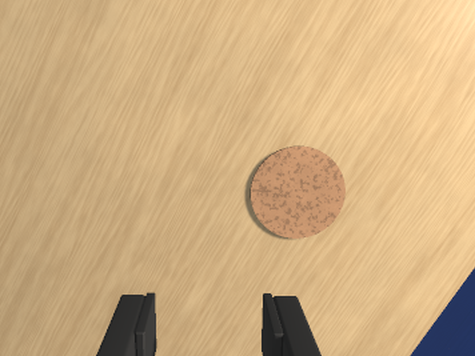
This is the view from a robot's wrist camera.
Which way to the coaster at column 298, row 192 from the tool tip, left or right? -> Right
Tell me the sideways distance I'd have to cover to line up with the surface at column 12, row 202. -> 18.8 cm to the left
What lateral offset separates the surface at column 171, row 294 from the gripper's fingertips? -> 3.7 cm to the left
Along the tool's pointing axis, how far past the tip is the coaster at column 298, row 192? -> 29.4 cm
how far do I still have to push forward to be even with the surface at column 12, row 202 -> 30.1 cm
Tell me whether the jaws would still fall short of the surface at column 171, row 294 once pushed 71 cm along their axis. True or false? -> False
